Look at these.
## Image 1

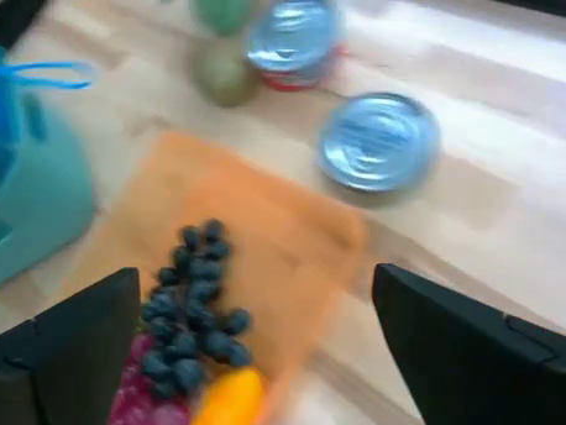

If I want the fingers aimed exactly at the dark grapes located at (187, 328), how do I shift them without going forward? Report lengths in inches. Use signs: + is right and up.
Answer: [-1.6, -4.9]
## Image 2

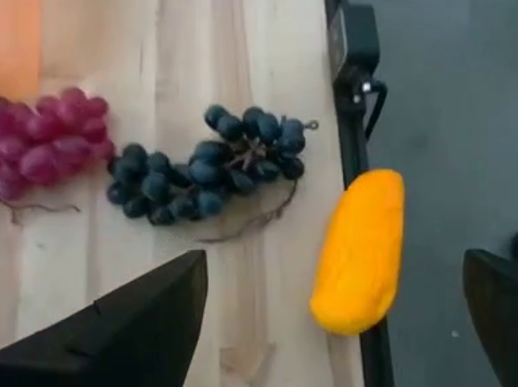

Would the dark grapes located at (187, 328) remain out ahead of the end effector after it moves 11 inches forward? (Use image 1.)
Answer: No.
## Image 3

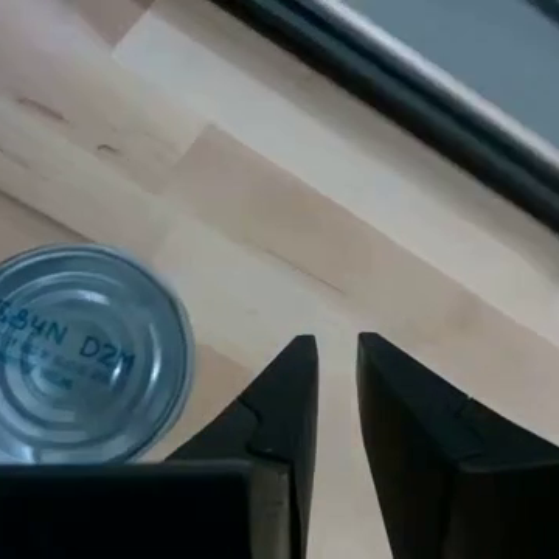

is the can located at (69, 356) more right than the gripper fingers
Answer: No.
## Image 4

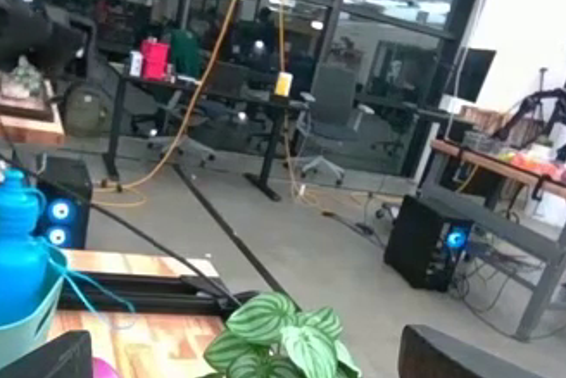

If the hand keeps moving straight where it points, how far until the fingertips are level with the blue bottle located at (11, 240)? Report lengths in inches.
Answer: 14.3
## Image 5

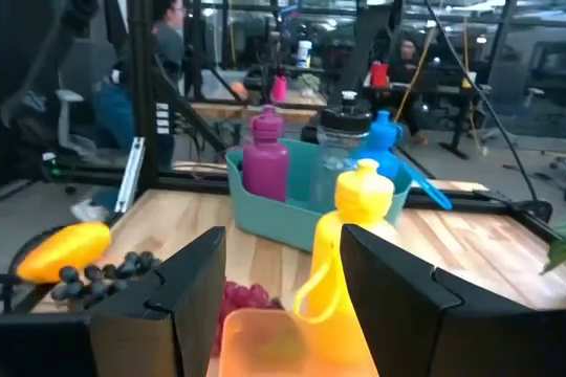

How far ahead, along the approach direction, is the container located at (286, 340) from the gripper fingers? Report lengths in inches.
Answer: 5.5
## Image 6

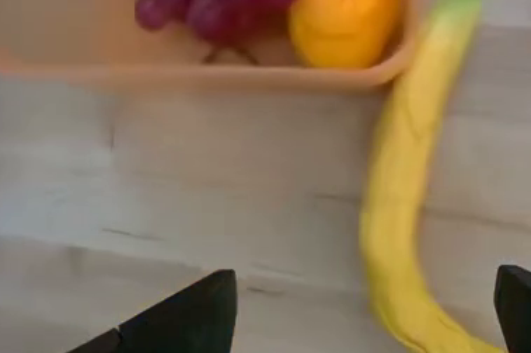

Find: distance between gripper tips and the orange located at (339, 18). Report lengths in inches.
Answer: 5.1
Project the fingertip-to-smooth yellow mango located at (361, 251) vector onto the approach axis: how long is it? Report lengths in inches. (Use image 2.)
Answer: 5.8
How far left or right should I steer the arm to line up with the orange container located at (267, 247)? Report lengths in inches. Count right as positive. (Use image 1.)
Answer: +0.9
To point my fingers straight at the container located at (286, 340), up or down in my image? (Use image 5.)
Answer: down
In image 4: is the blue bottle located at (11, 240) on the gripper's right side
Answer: No.
